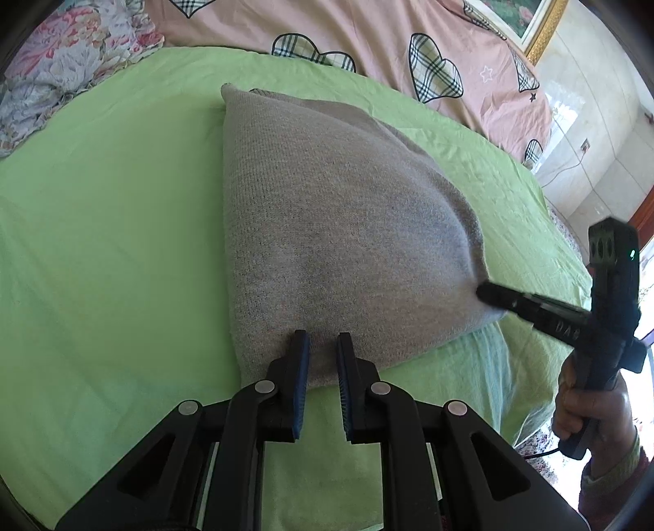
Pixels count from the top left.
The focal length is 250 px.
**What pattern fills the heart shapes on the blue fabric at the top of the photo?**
The fabric with the hearts is pink, not blue, and the hearts have a checked pattern.

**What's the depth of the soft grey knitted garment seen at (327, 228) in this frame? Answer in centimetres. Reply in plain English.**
13.2 centimetres or so.

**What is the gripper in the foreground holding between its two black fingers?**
Nothing

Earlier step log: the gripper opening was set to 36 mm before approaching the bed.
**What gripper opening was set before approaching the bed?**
36 mm

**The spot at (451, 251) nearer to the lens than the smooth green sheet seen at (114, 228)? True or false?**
False

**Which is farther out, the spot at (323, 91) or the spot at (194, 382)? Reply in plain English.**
I'd go with the spot at (323, 91).

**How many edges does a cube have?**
Twelve edges

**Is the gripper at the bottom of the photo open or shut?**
The gripper is open, with a gap between its two fingers.

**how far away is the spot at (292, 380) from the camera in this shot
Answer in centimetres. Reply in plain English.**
Roughly 8.2 centimetres.

